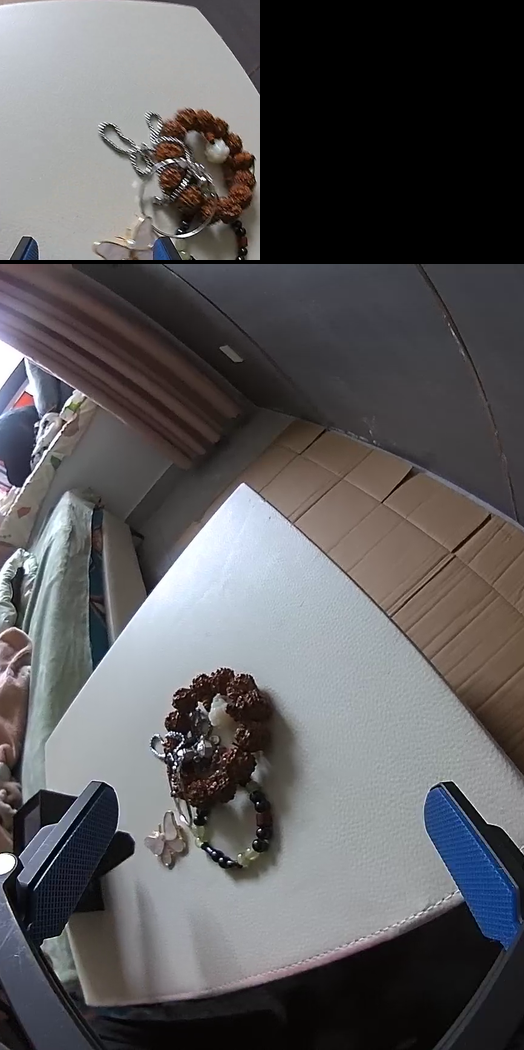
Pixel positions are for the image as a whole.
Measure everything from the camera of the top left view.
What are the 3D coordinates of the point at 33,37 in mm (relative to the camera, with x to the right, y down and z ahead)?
(-81, -84, 201)

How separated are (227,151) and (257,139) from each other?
6.6 cm

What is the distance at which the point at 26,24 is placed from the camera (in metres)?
0.208

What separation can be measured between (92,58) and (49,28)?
0.054 meters

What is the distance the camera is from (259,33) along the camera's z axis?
0.589 metres

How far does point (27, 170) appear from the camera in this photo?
14.5 centimetres

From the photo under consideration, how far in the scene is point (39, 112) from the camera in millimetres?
168

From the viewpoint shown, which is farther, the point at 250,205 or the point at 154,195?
the point at 250,205

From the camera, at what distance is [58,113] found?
0.566ft

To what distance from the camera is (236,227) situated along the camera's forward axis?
0.175 meters

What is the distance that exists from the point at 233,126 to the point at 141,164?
0.108 meters

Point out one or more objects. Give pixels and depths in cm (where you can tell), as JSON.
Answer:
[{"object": "silver chain", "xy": [124, 145]}, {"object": "white table", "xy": [17, 87], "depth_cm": 17.2}, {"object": "silver bangle", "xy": [178, 222]}, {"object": "brown bead bracelet", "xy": [219, 168]}]

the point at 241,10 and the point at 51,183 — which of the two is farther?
the point at 241,10

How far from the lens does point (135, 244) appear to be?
0.142 meters

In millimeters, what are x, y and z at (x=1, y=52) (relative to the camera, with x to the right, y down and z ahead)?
(-102, -68, 183)

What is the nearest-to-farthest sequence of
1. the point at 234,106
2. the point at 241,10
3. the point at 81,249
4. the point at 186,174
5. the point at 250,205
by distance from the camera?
the point at 81,249 < the point at 186,174 < the point at 250,205 < the point at 234,106 < the point at 241,10

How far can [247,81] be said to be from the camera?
0.273 meters

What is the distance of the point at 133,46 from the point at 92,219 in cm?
16.4
